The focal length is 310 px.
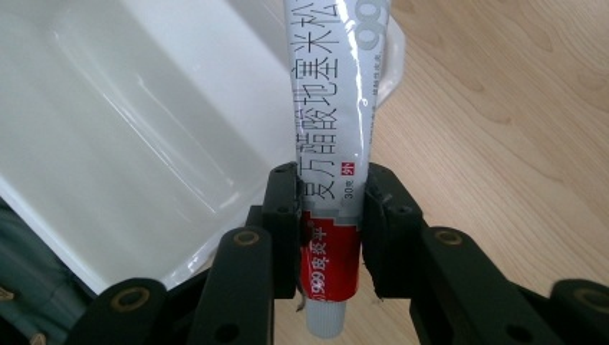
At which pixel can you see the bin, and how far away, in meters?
[129,135], 0.265 meters

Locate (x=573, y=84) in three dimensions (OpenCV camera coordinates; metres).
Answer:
(0.211, -0.070, 0.241)

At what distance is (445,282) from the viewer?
0.060 meters

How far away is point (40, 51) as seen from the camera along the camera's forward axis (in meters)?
0.258

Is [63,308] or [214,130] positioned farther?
[63,308]

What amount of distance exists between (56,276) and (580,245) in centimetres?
52.4

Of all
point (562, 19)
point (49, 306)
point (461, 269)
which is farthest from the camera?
point (49, 306)

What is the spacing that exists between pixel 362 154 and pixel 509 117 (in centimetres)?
21.9

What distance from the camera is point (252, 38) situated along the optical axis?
0.252 m

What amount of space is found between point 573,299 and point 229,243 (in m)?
0.069

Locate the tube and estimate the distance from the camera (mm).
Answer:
[333, 144], 89 mm

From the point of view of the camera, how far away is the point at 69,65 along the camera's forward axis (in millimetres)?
260

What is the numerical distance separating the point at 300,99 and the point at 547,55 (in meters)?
0.255

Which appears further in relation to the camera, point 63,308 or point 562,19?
point 63,308

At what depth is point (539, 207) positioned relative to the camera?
0.253 meters

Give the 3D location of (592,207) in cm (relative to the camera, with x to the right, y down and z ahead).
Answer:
(23.4, 2.8, 25.1)

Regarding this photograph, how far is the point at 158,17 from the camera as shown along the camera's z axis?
0.833 feet

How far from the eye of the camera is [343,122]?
3.41 inches

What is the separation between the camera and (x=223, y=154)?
264 millimetres
